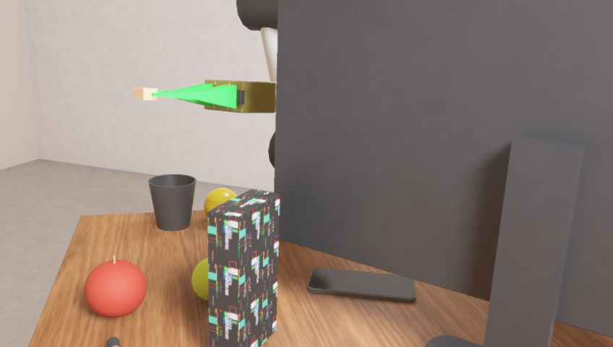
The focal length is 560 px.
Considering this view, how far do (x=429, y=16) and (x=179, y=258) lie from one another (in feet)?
1.835

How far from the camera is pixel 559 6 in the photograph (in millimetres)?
470

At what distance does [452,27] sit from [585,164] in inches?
6.71

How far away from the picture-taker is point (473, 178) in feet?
1.776

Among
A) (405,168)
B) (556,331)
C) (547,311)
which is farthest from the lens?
(556,331)

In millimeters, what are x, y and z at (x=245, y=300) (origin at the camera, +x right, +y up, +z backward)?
(-66, -138, -610)

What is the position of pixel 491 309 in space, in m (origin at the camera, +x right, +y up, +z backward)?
(0.175, -0.128, -0.530)

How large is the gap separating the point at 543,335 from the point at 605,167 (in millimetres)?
160

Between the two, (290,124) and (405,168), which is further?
(290,124)

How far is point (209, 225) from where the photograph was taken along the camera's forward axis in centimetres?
58.9

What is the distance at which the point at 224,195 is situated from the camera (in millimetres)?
1022

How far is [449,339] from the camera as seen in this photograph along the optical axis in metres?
0.676

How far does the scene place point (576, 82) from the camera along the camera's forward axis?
475 millimetres

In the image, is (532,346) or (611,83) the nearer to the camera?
(611,83)

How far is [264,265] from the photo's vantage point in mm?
642

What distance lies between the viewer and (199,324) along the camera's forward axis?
705mm

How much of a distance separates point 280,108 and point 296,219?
0.438 ft
